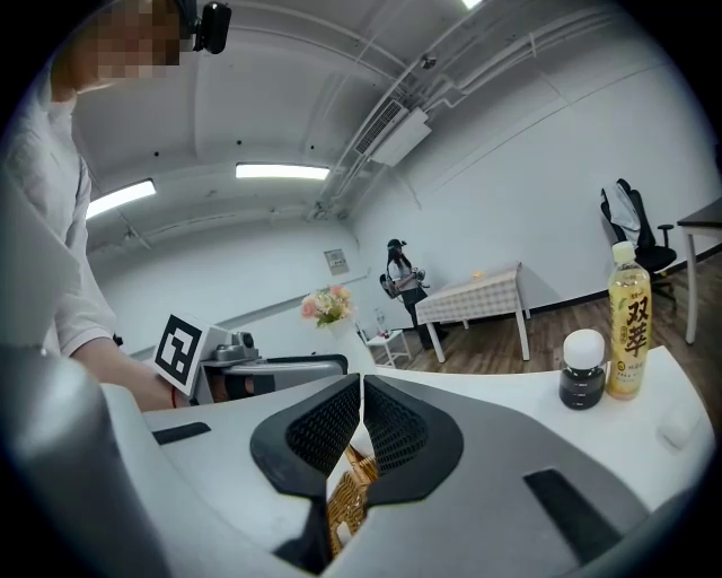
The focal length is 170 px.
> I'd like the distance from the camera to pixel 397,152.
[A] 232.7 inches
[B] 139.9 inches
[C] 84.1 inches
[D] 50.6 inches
[C] 84.1 inches
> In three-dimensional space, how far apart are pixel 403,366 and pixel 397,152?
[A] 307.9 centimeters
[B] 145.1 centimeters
[A] 307.9 centimeters
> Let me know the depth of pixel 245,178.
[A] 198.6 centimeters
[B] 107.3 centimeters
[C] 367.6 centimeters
[A] 198.6 centimeters
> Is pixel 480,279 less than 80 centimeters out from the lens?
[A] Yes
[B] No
[B] No
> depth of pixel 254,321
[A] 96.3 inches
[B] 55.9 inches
[A] 96.3 inches
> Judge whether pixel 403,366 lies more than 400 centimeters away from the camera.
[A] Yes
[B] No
[B] No
